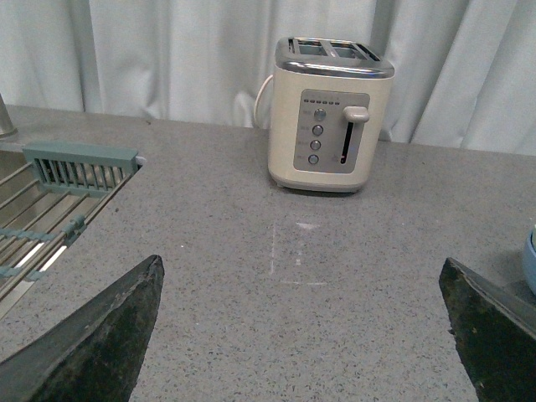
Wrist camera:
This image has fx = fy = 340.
Is the closest approach of the TCP's axis to the toaster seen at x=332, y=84 within 3 cm?
No
Which direction and how far sideways to align the fingertips with the blue bowl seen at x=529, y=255?
Right by 26.3 cm
how much further does the gripper need to advance to be level with the toaster
Approximately 33.7 cm
